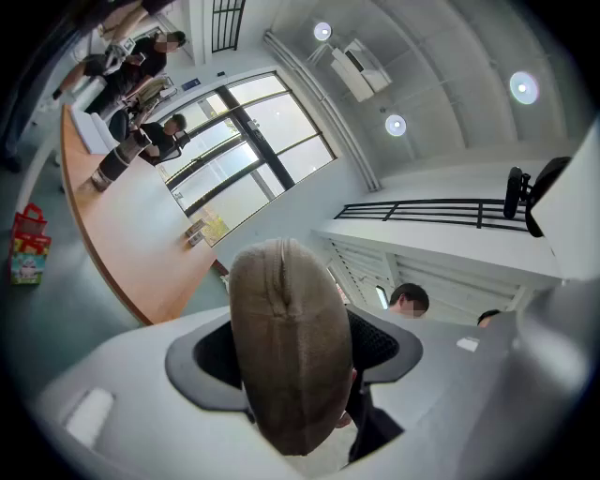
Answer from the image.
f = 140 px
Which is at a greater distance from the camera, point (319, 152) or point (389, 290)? Point (319, 152)
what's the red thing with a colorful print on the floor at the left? a bag with handles
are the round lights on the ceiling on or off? they're on.
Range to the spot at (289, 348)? 0.07 m
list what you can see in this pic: people, a wooden table, a red bag, windows, ceiling lights, black railings, a brown fabric object
